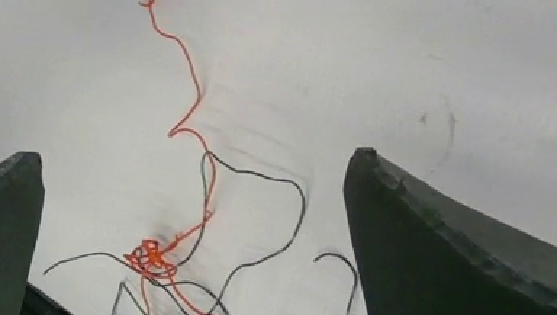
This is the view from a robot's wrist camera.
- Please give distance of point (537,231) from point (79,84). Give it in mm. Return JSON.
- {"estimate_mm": 355}
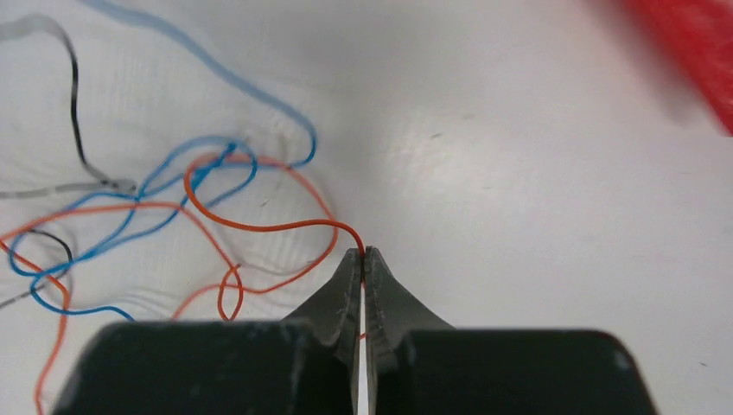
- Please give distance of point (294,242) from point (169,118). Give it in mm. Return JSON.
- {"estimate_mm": 79}
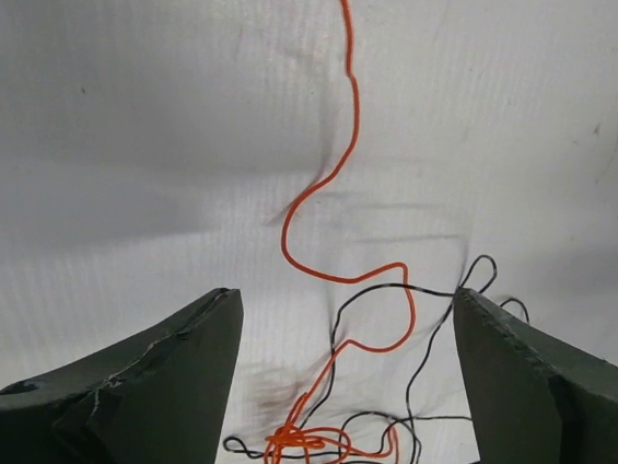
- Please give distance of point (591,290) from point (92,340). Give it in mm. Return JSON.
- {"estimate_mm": 270}
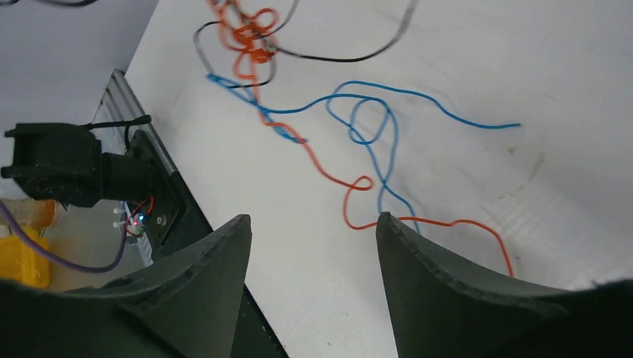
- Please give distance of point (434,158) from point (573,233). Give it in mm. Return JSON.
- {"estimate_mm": 87}
